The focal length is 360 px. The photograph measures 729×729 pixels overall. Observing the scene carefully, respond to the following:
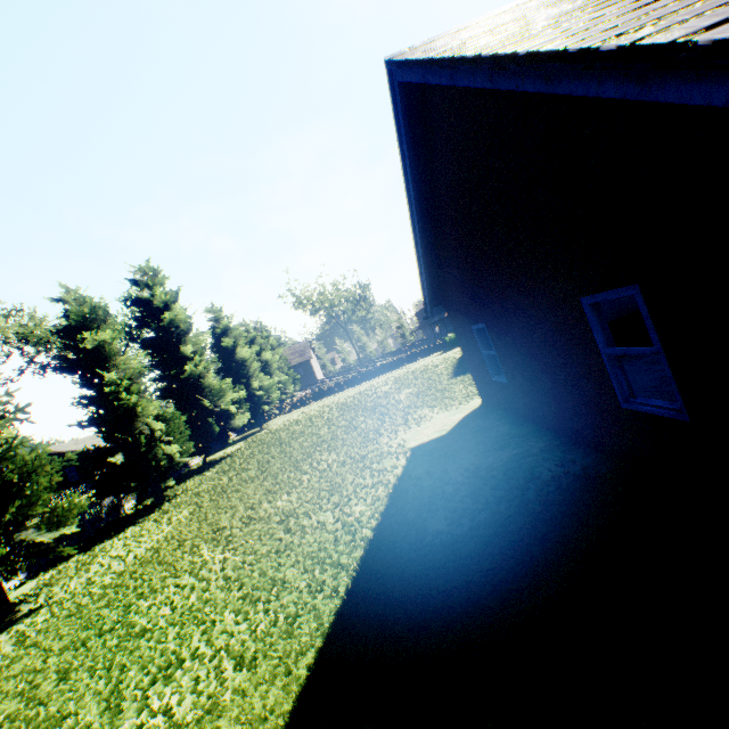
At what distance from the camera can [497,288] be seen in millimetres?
7383

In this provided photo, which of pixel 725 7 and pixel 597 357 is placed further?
pixel 597 357

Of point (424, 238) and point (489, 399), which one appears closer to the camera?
point (424, 238)

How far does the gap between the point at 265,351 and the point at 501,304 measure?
1645 inches

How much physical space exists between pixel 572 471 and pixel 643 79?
4.99 m

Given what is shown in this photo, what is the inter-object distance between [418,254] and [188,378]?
1935cm

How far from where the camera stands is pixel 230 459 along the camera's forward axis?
2147 centimetres

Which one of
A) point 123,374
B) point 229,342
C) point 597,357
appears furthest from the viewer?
point 229,342

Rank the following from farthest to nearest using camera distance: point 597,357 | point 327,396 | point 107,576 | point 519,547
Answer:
point 327,396 > point 107,576 > point 597,357 > point 519,547

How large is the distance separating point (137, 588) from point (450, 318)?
10.6 m

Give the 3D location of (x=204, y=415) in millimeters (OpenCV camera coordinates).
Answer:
(-10277, 3255, 23406)

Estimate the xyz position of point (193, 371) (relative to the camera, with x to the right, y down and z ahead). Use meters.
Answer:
(-10.74, 0.46, 22.84)

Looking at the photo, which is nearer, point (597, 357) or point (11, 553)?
point (597, 357)

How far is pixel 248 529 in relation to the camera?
28.1 ft

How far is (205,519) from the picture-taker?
10.7 m

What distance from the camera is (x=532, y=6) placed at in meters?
5.88

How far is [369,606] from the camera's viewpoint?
4340mm

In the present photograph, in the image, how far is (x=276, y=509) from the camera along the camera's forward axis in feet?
30.9

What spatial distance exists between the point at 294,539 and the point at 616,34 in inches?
319

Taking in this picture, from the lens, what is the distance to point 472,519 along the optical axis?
534 centimetres

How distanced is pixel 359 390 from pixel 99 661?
26.5 meters

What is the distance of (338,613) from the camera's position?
177 inches

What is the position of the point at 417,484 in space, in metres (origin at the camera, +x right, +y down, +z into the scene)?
(1.07, 2.43, 7.36)
